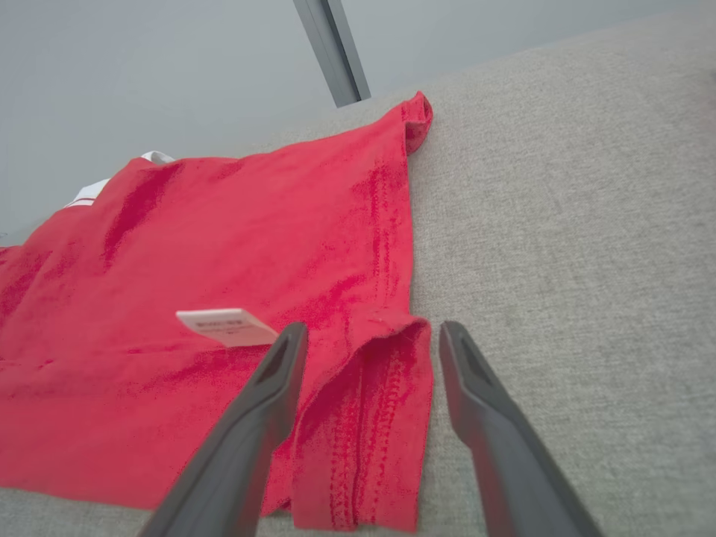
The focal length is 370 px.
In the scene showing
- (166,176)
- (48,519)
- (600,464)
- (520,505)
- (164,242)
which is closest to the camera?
(520,505)

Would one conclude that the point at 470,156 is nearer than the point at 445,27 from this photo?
Yes

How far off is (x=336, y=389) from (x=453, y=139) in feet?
0.570

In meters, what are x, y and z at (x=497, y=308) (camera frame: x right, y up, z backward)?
(0.053, -0.015, -0.139)

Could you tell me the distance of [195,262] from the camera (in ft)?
0.723

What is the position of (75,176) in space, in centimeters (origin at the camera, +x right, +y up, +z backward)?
(-63.4, 20.6, -83.5)

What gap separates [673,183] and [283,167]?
0.710 ft

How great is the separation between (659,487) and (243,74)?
2.427 feet

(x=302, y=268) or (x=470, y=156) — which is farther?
(x=470, y=156)

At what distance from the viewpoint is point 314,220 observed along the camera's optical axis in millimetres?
204

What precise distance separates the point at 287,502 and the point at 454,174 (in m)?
0.174

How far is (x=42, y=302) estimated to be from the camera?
0.250 metres

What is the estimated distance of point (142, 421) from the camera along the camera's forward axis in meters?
0.156

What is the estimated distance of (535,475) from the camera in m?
0.060

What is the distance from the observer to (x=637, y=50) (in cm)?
24.1

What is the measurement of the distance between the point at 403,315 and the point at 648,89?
0.198 meters

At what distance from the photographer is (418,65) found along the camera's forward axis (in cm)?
61.4

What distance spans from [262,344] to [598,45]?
305 millimetres

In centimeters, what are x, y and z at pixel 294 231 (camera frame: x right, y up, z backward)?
(-3.6, 2.0, -20.5)

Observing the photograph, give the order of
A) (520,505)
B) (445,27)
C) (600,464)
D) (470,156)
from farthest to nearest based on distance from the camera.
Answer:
(445,27), (470,156), (600,464), (520,505)

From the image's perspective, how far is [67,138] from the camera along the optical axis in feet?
2.517

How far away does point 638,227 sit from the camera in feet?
0.470
